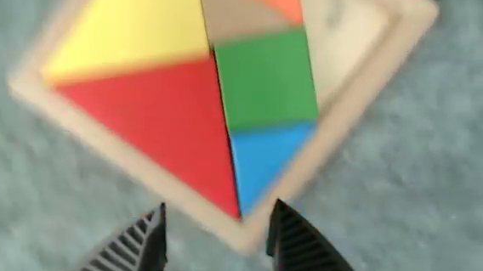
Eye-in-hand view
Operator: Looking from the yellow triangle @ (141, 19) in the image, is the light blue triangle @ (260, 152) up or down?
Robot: down
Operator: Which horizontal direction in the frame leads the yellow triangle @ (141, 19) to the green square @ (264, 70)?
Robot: right
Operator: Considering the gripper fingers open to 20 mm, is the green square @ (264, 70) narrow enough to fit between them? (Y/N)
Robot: N
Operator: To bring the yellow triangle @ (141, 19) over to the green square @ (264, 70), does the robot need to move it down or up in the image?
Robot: down
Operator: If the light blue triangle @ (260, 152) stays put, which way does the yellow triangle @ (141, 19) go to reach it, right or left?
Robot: right
